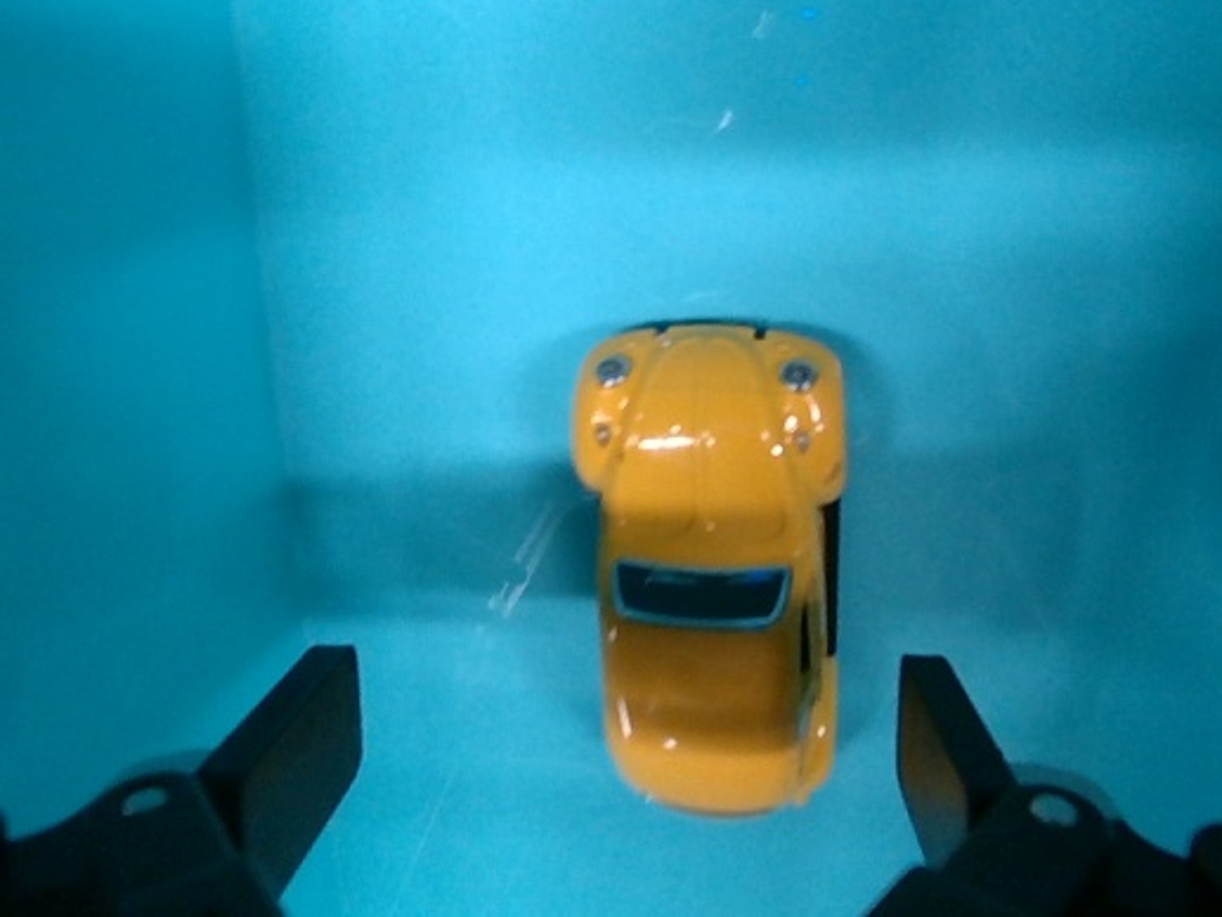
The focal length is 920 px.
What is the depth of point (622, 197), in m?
0.16
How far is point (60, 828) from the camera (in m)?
0.11
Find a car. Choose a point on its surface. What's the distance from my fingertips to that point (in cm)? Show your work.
Where the fingertips would meet: pixel (630, 706), depth ≈ 16.4 cm
Car: pixel (712, 566), depth ≈ 15.5 cm
Ahead = object depth − fingertip depth = 15.5 − 16.4 = -0.9 cm
Right of the fingertips ≈ 1.4 cm
Down from the fingertips ≈ -2.7 cm
Straight-line distance = √(ahead² + right² + down²) = √((-0.9)² + 1.4² + (-2.7)²) = 3.2 cm
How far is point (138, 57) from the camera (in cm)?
13.9
